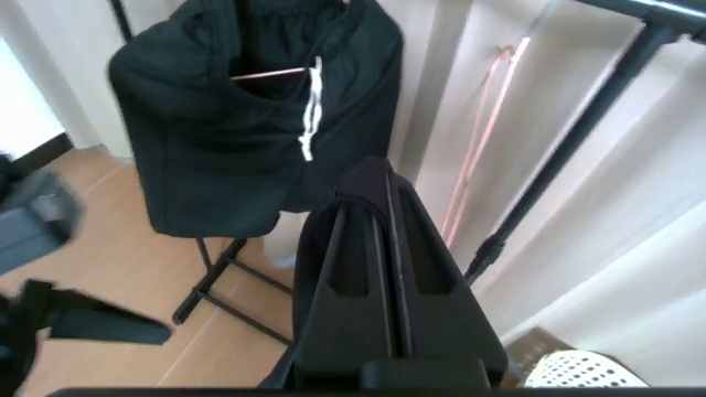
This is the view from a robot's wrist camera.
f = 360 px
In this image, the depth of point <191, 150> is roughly 0.574 meters.
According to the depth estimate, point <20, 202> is 0.141 meters from the camera.
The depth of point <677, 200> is 0.566 meters.
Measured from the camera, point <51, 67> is 1.292 meters away.
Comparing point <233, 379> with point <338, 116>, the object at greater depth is point <233, 379>.
